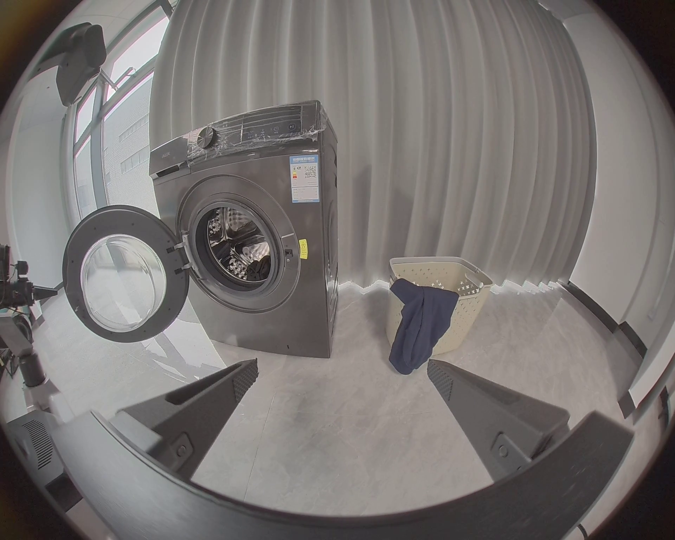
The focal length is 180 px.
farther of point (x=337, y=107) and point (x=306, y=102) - point (x=337, y=107)
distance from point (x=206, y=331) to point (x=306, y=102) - 0.940 m
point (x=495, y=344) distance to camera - 0.693 m
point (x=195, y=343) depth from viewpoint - 0.725 m
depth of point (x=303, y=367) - 0.669 m
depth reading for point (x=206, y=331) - 0.711 m
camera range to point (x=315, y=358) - 0.697 m
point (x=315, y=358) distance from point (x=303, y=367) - 0.065 m
